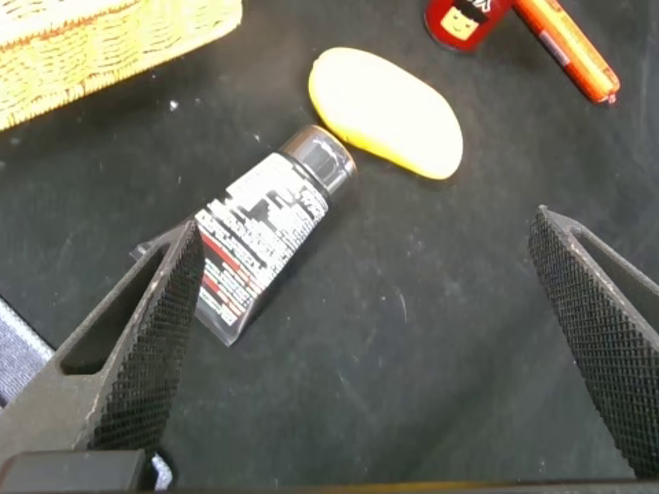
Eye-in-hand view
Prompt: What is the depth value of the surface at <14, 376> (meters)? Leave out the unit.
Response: 0.209

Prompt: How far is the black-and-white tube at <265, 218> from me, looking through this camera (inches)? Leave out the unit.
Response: 10.0

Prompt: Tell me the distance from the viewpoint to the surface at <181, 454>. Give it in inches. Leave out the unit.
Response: 9.1

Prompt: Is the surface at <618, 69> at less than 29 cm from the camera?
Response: no

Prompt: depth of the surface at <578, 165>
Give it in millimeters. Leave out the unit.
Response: 398

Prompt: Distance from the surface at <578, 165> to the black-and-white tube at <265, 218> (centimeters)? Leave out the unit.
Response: 30.4

